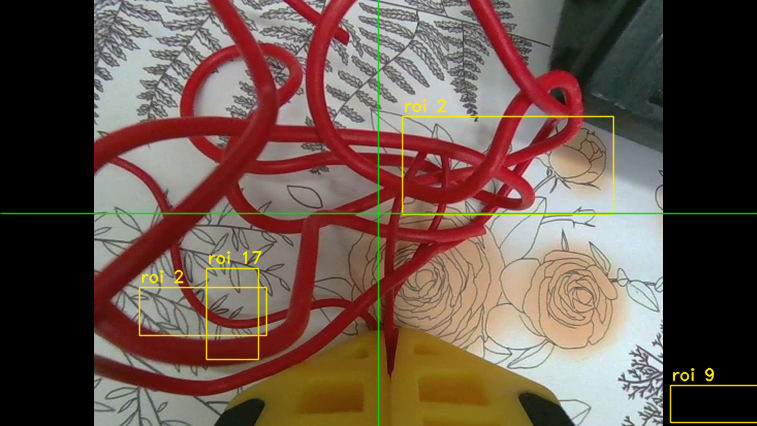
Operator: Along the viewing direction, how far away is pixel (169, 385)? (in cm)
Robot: 7.1
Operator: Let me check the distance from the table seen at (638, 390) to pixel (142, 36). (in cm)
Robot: 15.6
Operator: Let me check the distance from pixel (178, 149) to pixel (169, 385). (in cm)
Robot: 5.1
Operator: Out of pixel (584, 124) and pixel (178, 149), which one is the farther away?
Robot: pixel (584, 124)
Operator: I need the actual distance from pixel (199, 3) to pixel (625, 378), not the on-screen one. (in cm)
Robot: 14.7
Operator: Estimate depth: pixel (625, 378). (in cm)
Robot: 10.7
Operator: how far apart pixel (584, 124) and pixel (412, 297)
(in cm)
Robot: 7.1
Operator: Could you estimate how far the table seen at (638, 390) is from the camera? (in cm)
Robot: 10.8
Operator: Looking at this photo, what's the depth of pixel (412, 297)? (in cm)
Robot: 9.9
